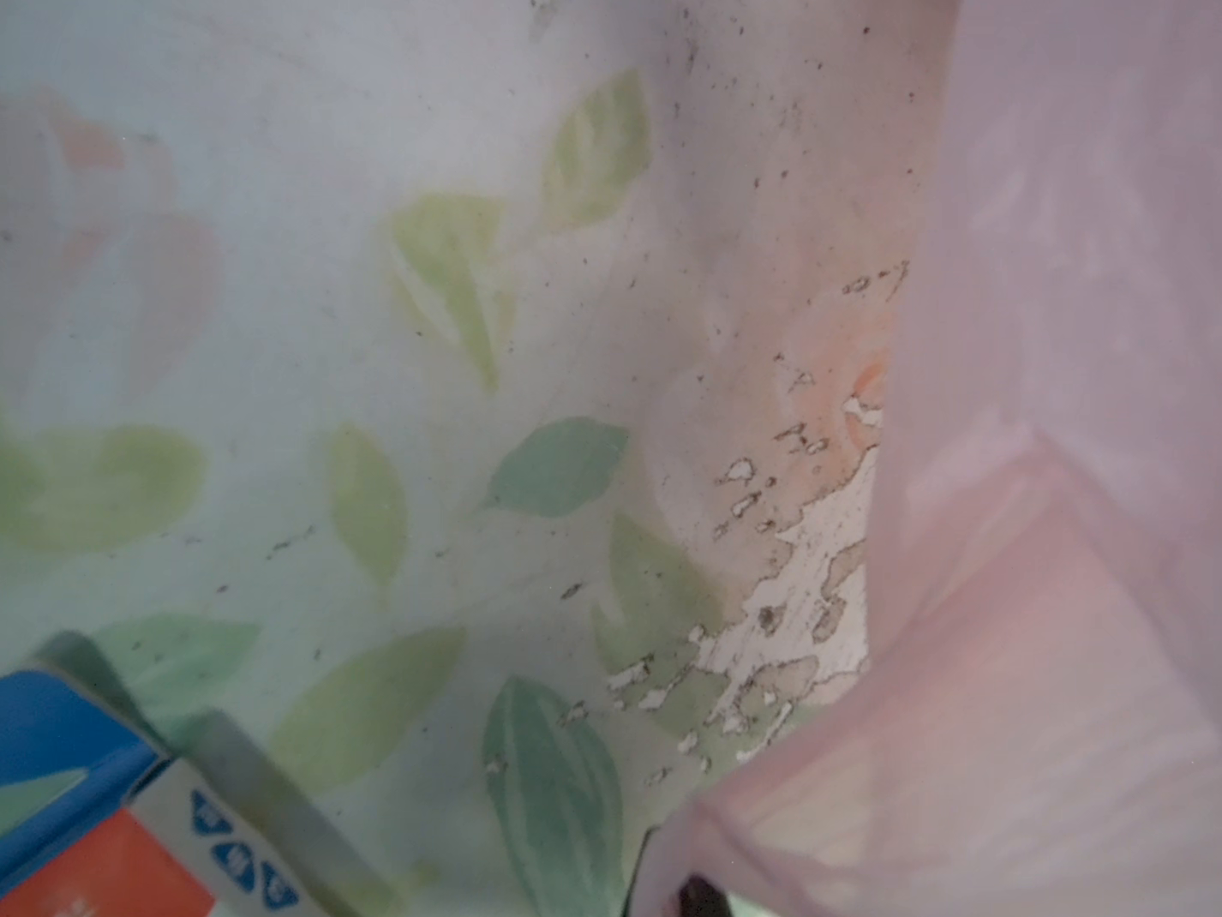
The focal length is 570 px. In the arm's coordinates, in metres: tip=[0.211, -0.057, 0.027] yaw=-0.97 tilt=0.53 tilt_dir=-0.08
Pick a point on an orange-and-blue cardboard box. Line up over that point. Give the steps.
Orange-and-blue cardboard box: at (135, 885)
Going straight down, the gripper lands at: (665, 852)
Error right in the image ≈ -0.072 m
Error up in the image ≈ 0.007 m, after correcting for the viewing angle (in raw pixels, the point is below the landing spot)
Image right, in the arm's axes = (cos(yaw), sin(yaw)) = (cos(-0.97), sin(-0.97)) = (0.565, -0.825)
Image up, in the arm's axes = (-sin(yaw), cos(yaw)) = (0.825, 0.565)
Move = error right * image right + error up * image up = -0.072 * (0.565, -0.825) + 0.007 * (0.825, 0.565) = (-0.035, 0.063) m
New position = tip + move = (0.211, -0.057) + (-0.035, 0.063) = (0.176, 0.006) m
Distance to move = sqrt((-0.035)^2 + 0.063^2) = 0.072 m
Lined up to begin with (within 0.02 m)? 0.072 >= 0.02, so no
